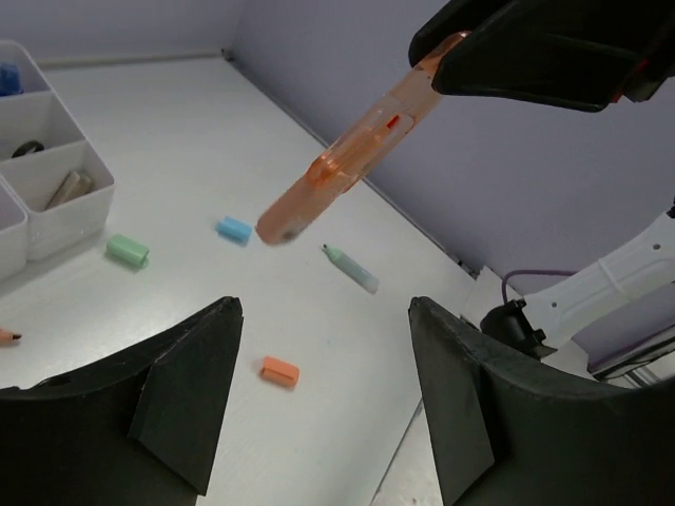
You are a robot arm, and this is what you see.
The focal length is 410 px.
[request] Say how far the point at (325, 26) is from the point at (364, 203). (Unit: m) Round it. Tell me briefly.
[reply] The vector from the point at (325, 26) to the point at (364, 203) has a length of 0.35m.
[request] Please tell me the depth of the point at (325, 26) as seen from the camera. (Unit: m) Round it. Tell me briefly.
[reply] The camera sees the point at (325, 26) at a depth of 0.79m.
[request] What distance separates the point at (364, 203) from the camera in m? Round it. Tell me briefly.
[reply] From the viewpoint of this photo, the point at (364, 203) is 0.77m away.
[request] What distance separates the point at (455, 368) from the camera in m? Round it. Tell me briefly.
[reply] The point at (455, 368) is at a depth of 0.09m.
[request] Where along the depth axis is the point at (366, 136), counting from the camera in m? Round it. Tell me briefly.
[reply] The camera is separated from the point at (366, 136) by 0.16m.
